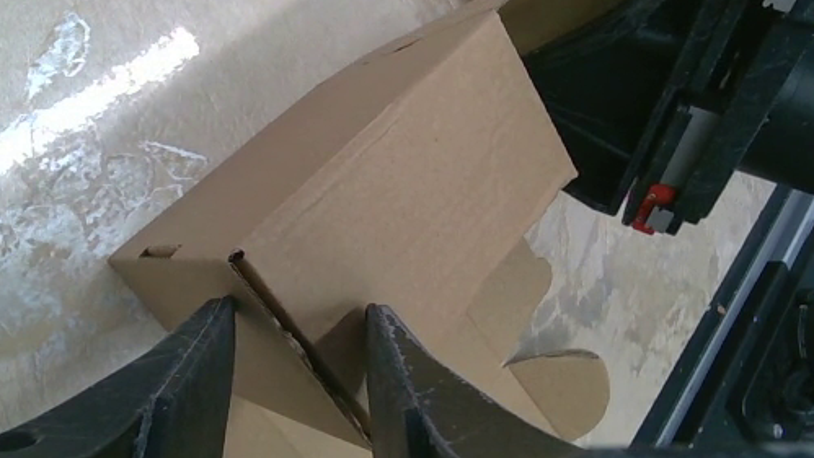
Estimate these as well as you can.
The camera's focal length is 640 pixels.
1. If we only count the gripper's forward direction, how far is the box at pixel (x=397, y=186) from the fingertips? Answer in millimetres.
27
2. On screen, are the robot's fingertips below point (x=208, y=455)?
no
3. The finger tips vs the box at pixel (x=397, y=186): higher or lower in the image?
lower
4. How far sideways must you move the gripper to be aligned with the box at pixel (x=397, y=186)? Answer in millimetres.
24 right
